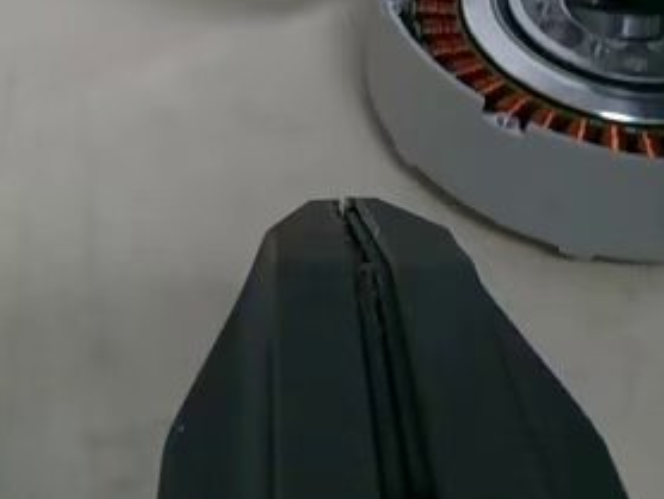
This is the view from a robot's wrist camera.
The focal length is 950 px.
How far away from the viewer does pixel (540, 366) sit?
2.9in
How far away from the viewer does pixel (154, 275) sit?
6.5in
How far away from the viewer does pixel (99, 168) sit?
7.1in
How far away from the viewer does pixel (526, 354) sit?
2.9in
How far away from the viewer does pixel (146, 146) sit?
7.2in
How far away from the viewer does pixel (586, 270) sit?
6.8in
